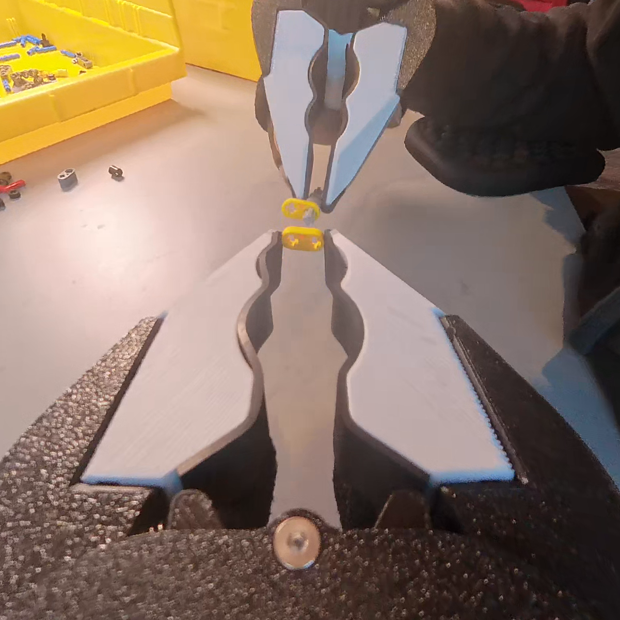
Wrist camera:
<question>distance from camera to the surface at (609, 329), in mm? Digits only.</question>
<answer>212</answer>
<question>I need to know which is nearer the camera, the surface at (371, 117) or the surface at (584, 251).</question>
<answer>surface at (371, 117)</answer>
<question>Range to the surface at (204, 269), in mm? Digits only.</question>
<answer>272</answer>
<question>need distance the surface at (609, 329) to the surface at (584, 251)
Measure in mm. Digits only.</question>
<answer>115</answer>
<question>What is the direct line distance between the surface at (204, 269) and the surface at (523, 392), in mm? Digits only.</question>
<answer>226</answer>
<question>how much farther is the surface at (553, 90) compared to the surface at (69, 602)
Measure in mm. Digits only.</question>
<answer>252</answer>
